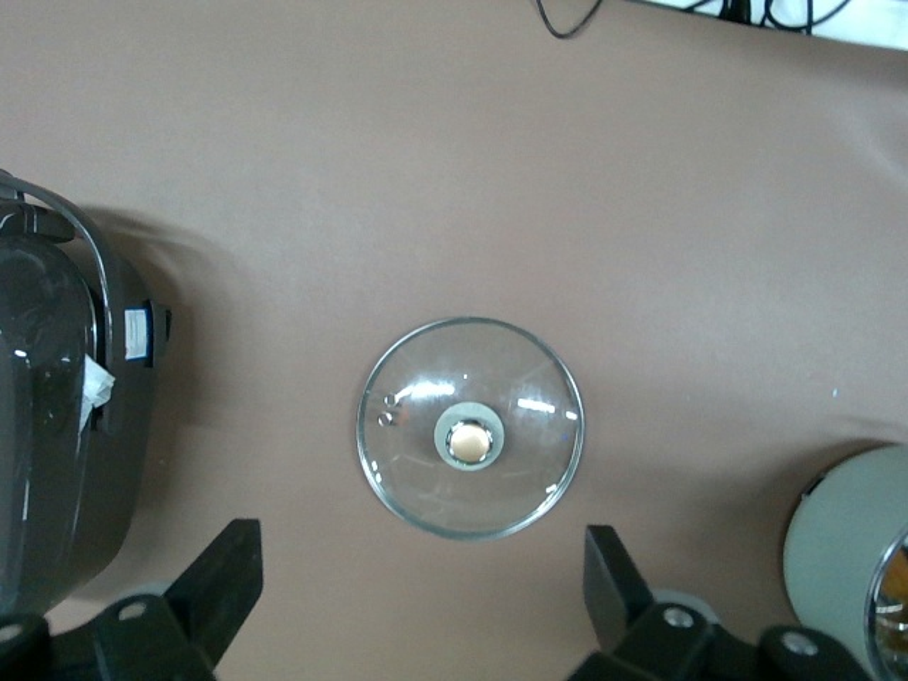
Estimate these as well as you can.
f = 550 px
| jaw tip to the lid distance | 36.4 cm |
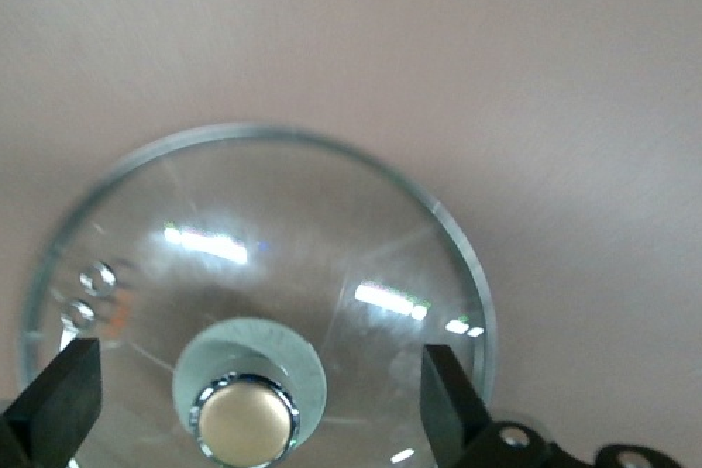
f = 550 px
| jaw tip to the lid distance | 11.5 cm |
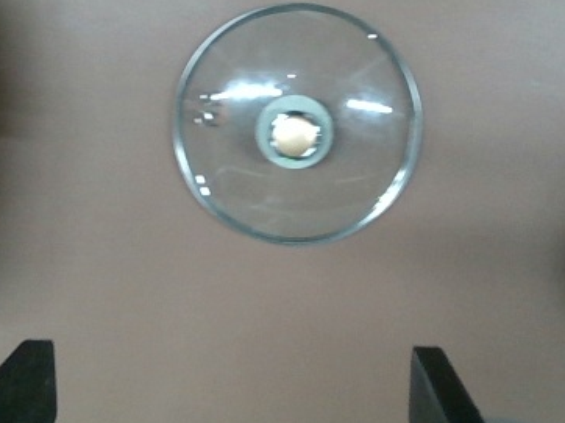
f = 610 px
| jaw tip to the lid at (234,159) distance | 44.2 cm |
